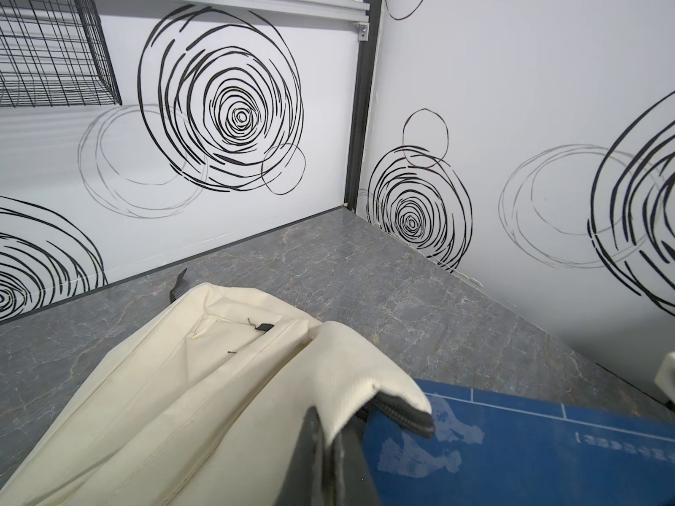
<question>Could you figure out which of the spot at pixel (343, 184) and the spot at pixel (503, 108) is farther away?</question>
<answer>The spot at pixel (343, 184).</answer>
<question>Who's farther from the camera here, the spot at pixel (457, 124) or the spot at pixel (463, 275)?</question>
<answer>The spot at pixel (463, 275).</answer>
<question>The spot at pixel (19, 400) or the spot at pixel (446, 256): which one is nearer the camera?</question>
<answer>The spot at pixel (19, 400).</answer>
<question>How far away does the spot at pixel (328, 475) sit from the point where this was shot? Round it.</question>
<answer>About 3 inches.</answer>
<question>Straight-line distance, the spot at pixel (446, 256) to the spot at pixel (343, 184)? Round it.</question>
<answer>About 14 inches.</answer>
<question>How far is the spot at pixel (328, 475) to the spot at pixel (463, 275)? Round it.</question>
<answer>About 26 inches.</answer>
